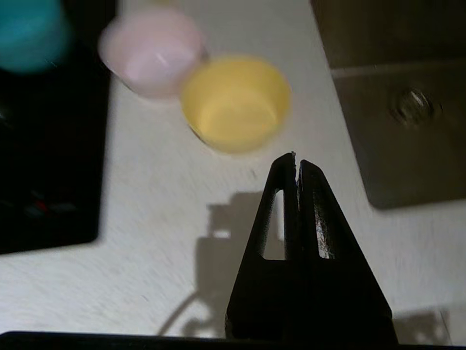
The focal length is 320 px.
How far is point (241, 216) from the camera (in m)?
0.332
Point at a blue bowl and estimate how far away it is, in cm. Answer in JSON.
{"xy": [21, 50], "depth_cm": 36.8}
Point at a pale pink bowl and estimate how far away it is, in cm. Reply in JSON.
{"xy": [151, 45], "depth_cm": 43.4}
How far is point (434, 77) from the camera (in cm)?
70.9
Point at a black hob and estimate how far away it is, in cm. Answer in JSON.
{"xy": [30, 118], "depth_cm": 37.5}
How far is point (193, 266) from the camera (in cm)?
31.1
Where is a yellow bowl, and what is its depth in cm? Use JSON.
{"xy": [235, 97], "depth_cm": 39.7}
